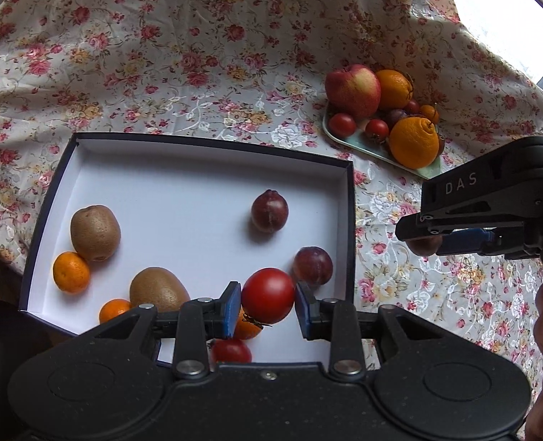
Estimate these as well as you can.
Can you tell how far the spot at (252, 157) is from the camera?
Approx. 27 cm

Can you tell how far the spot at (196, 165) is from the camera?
Approx. 28 cm

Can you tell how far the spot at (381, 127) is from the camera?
Approx. 31 cm

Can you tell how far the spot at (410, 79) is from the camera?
Approx. 34 cm

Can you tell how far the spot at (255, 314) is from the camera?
Approx. 14 cm

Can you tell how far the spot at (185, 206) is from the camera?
Approx. 26 cm

